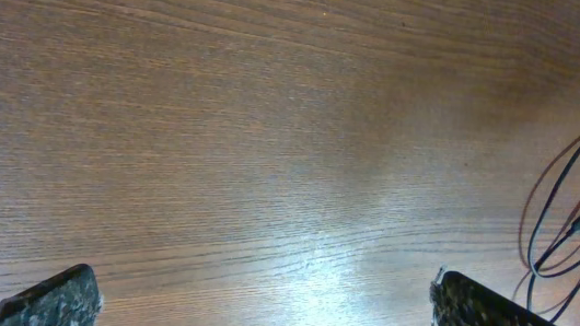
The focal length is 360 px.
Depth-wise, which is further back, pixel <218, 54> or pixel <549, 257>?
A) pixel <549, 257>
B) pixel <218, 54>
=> A
